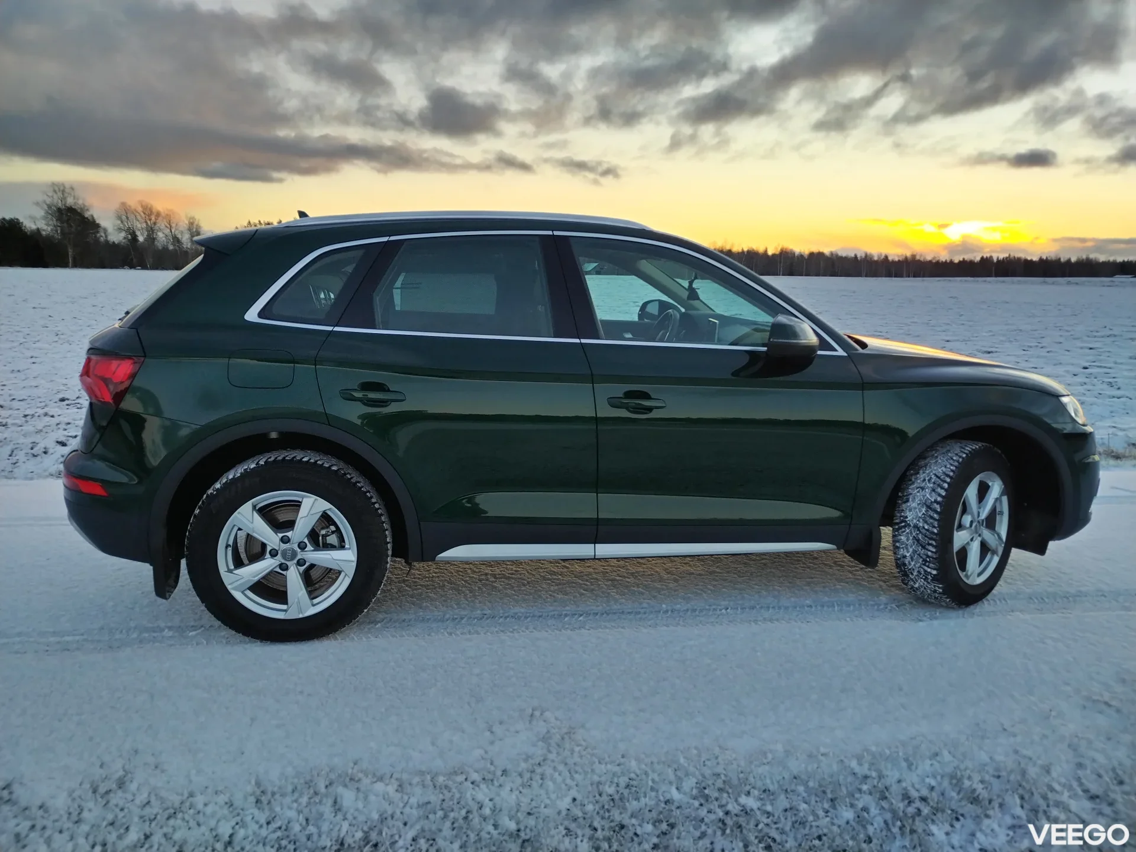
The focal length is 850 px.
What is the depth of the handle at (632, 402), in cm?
327.1
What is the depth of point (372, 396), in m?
3.067
